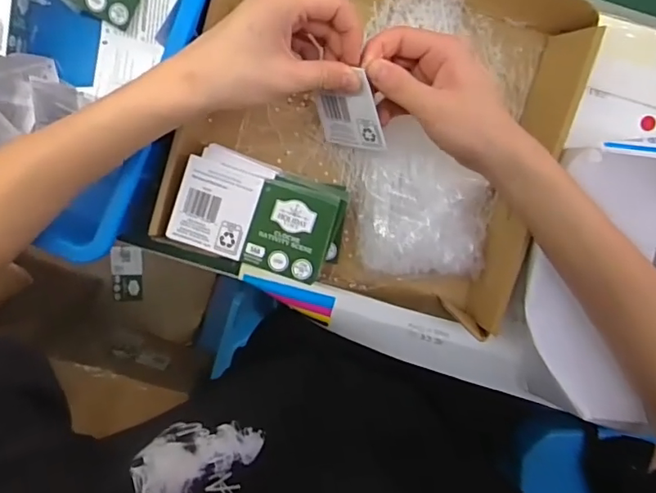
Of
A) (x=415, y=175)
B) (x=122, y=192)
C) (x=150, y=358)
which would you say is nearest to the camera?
(x=122, y=192)

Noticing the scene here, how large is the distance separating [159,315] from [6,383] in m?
0.93

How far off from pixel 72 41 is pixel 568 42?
1.411 feet

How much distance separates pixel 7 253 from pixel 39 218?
3.4 centimetres

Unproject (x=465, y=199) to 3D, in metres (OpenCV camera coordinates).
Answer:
(0.118, -0.040, 0.453)

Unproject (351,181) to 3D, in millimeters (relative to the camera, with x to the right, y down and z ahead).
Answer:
(21, -58, 471)

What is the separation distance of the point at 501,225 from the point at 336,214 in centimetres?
14.1

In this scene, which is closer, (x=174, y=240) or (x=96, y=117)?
(x=96, y=117)

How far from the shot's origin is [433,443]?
2.433ft

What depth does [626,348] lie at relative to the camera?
1.257ft

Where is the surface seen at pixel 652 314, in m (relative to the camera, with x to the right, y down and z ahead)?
(0.224, 0.047, 0.365)

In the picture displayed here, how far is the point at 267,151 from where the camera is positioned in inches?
18.95

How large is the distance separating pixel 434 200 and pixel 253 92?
7.30 inches

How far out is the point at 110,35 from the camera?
46.8 cm

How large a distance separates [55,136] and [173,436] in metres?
0.21

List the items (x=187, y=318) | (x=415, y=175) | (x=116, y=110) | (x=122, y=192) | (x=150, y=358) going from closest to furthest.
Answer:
(x=116, y=110)
(x=122, y=192)
(x=415, y=175)
(x=150, y=358)
(x=187, y=318)

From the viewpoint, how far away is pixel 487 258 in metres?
0.46

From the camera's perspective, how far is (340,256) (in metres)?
0.49

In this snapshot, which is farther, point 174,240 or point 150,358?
point 150,358

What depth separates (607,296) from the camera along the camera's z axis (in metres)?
0.38

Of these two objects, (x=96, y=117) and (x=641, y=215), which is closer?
(x=96, y=117)

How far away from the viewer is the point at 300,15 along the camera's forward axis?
35.0 cm

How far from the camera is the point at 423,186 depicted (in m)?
0.46
